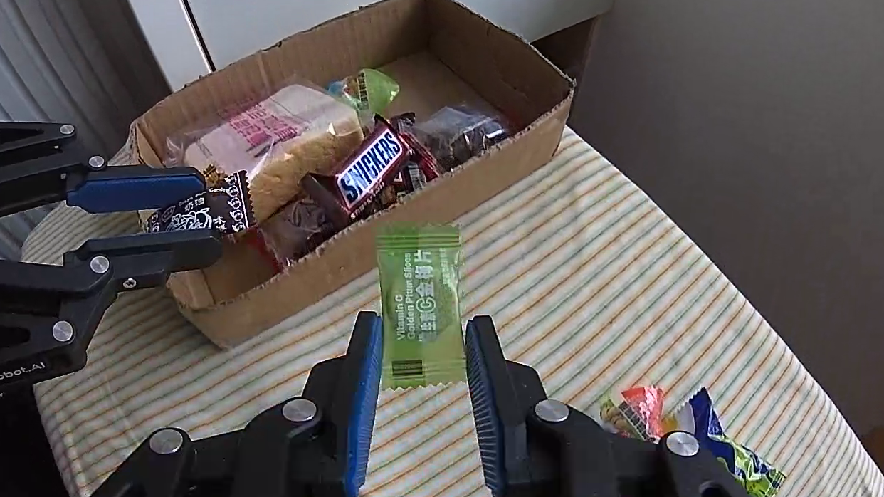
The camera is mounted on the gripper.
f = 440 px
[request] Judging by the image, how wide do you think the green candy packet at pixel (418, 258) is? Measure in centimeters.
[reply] 2.2
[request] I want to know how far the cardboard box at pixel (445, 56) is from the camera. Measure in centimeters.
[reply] 34.5
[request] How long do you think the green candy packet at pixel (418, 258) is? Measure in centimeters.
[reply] 4.6
